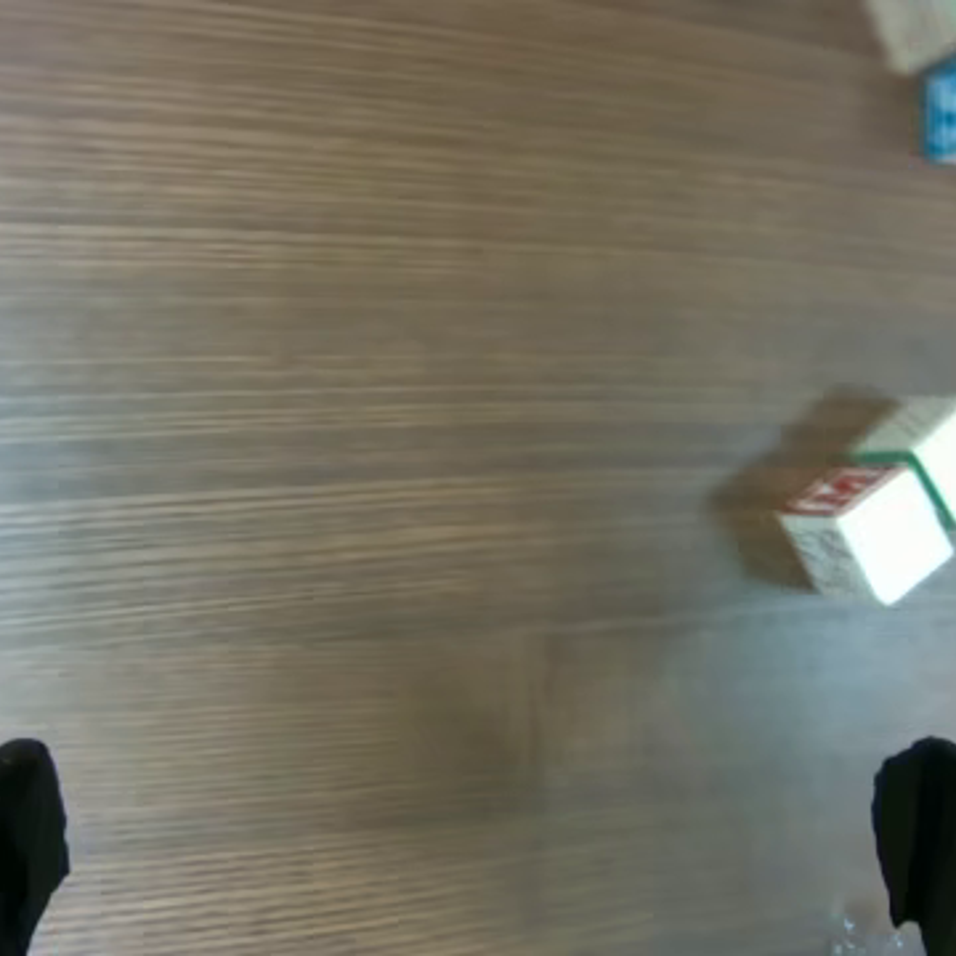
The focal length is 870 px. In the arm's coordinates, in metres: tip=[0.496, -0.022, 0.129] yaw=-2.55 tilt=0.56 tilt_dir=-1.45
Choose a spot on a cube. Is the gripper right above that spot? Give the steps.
Cube: at (864, 529)
Where the gripper would land: (338, 625)
Error right in the picture: about 0.143 m
Error up in the picture: about 0.027 m
Picture right, in the arm's axes = (cos(yaw), sin(yaw)) = (cos(-2.55), sin(-2.55)) = (-0.830, -0.558)
Picture up, in the arm's axes = (-sin(yaw), cos(yaw)) = (0.558, -0.830)
Move = error right * picture right + error up * picture up = 0.143 * (-0.830, -0.558) + 0.027 * (0.558, -0.830) = (-0.104, -0.102) m
Goal = tip + move = (0.496, -0.022) + (-0.104, -0.102) = (0.392, -0.124) m
Length of the move = sqrt((-0.104)^2 + (-0.102)^2) = 0.146 m
Lined up (within 0.02 m)? 0.146 >= 0.02, so no
